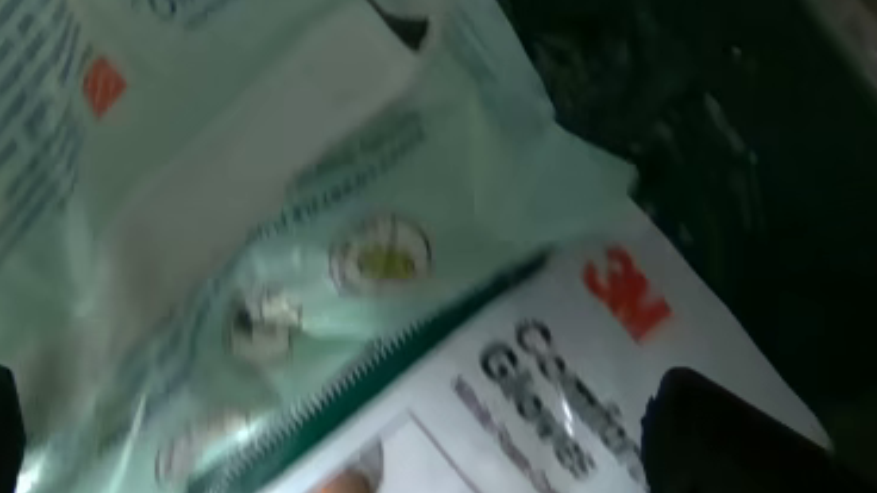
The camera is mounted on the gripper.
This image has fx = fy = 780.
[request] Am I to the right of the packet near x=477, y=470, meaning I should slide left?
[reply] no
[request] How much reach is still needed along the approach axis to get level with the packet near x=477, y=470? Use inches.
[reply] 0.7 inches
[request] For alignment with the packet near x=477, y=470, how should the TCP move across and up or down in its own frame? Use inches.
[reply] right 1.0 inches, down 1.2 inches
